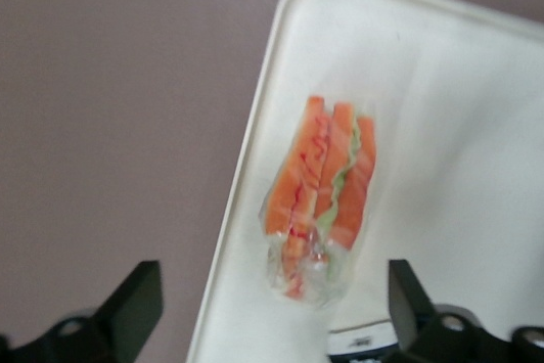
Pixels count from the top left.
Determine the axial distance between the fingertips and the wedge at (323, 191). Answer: Around 9.6 cm forward.
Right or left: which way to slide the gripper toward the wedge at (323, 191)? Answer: Right, no doubt.
